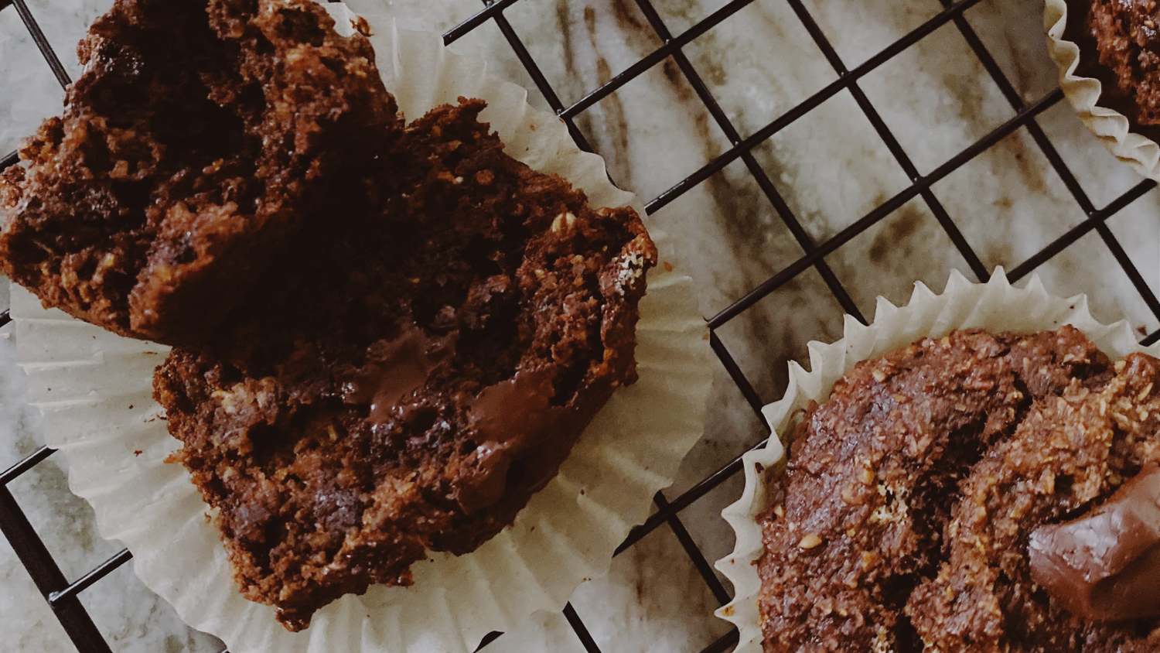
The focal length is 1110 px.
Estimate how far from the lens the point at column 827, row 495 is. Somewhere near 162 millimetres.
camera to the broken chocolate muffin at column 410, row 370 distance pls Estimated at 148 millimetres.
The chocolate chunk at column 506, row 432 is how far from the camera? About 143 millimetres from the camera.
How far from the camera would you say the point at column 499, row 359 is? Roughly 149 millimetres.
